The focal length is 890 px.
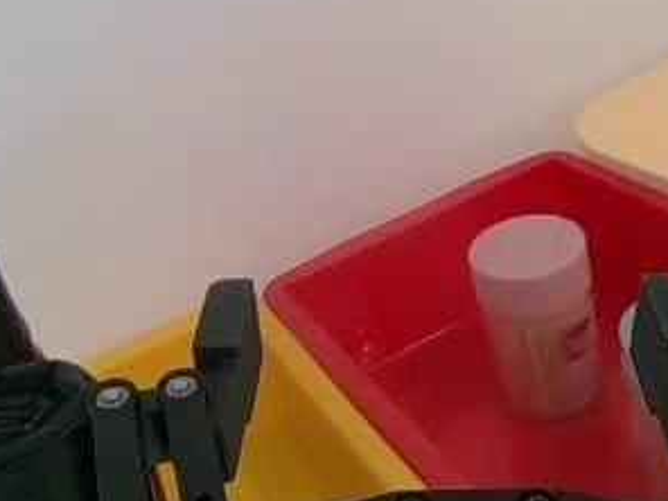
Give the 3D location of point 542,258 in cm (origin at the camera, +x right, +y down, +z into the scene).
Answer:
(8.4, 0.3, 35.1)

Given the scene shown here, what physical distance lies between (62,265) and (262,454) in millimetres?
129

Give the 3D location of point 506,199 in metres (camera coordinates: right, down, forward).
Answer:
(0.092, -0.027, 0.464)

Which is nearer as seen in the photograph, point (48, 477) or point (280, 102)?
point (48, 477)

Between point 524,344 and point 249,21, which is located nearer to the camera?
point 524,344

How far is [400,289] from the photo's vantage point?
17.64 inches

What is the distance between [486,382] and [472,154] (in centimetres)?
16.0

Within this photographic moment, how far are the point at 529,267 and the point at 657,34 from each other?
30.1 centimetres

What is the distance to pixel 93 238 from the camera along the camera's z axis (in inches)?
17.15

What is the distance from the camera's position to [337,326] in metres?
0.436

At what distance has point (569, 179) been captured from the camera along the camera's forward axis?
0.455 meters

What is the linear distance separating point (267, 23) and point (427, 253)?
0.140 metres

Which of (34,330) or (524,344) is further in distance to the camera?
(34,330)

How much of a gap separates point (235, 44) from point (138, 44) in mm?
47

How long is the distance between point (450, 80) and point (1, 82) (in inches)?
9.28

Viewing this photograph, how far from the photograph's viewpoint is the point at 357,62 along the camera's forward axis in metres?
0.474

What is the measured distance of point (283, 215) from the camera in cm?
47.9

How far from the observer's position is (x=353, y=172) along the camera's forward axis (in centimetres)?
49.2

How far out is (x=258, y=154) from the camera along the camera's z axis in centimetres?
46.3

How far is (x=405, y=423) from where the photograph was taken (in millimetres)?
312

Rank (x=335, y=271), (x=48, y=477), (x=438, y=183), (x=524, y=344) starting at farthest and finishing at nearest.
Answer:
(x=438, y=183) → (x=335, y=271) → (x=524, y=344) → (x=48, y=477)

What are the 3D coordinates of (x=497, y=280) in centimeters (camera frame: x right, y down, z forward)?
(6.6, 1.2, 35.0)

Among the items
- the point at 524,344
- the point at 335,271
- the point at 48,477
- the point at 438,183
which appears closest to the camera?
the point at 48,477
